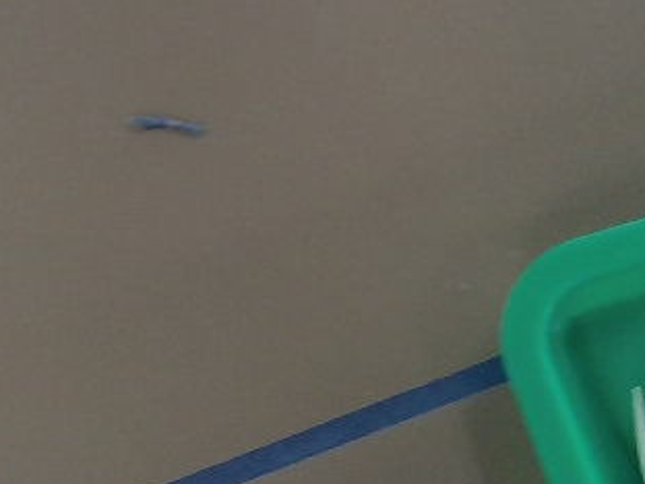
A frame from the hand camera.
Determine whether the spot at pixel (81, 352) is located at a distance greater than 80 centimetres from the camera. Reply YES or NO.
NO
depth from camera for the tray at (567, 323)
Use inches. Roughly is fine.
14 inches
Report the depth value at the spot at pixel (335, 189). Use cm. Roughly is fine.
40 centimetres
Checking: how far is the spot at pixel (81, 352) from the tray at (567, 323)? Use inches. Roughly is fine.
7 inches
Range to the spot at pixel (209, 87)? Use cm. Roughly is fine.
41 centimetres
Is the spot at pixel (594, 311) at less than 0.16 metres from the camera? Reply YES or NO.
NO
